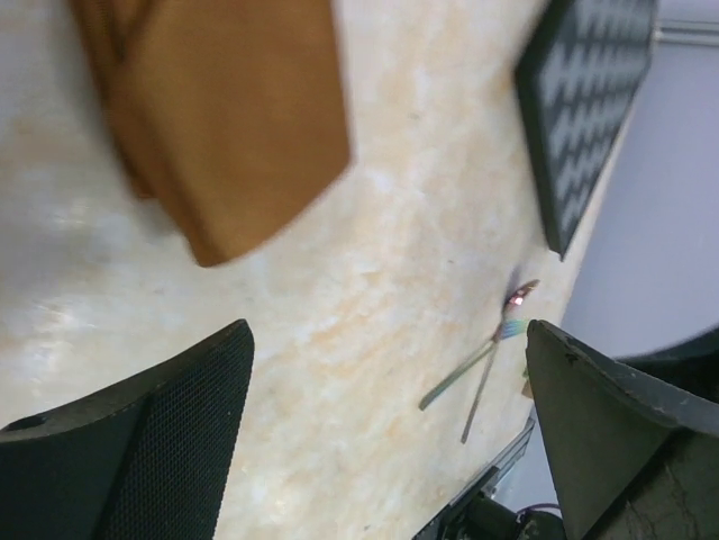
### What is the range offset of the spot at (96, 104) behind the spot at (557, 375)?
0.023 meters

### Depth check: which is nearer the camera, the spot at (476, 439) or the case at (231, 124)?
the case at (231, 124)

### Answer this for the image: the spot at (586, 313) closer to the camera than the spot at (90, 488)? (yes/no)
no

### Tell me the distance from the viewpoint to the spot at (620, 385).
0.090 meters

